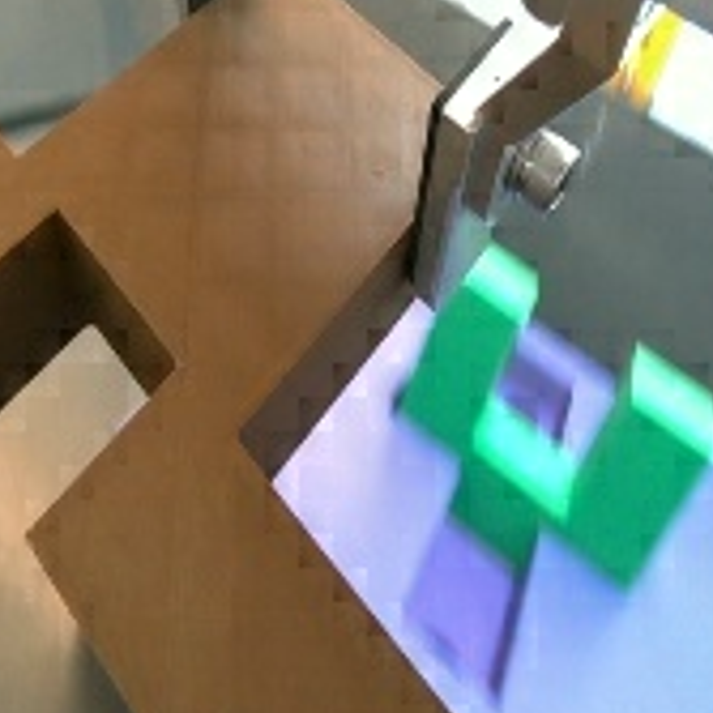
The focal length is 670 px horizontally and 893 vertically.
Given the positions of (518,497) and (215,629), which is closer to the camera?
(215,629)

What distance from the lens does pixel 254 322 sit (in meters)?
0.116

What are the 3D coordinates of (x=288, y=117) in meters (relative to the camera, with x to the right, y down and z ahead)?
(-0.014, -0.037, 0.134)

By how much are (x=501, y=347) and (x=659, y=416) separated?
55mm

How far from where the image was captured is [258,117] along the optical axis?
133 millimetres

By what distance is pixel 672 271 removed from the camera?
0.429m

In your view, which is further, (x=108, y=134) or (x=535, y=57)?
(x=108, y=134)

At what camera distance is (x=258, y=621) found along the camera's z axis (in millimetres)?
96

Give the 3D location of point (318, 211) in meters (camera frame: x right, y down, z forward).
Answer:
(-0.007, -0.021, 0.126)

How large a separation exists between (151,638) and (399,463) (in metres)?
0.172

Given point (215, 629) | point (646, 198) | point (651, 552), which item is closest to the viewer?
point (215, 629)

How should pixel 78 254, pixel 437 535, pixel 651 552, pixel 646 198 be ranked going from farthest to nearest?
pixel 646 198 → pixel 437 535 → pixel 651 552 → pixel 78 254

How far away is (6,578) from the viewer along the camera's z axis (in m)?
0.223

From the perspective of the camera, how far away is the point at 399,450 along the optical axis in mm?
265

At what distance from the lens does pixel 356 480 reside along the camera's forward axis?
24.4cm

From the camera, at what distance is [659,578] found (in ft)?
0.920

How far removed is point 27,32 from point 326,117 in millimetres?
391

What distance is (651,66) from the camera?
461 mm

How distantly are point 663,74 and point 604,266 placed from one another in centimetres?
11.5

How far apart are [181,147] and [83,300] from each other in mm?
32

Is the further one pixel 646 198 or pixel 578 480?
pixel 646 198

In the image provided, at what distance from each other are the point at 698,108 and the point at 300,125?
42.7cm

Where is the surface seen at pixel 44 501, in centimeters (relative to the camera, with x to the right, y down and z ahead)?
(-12.0, 4.2, 24.9)
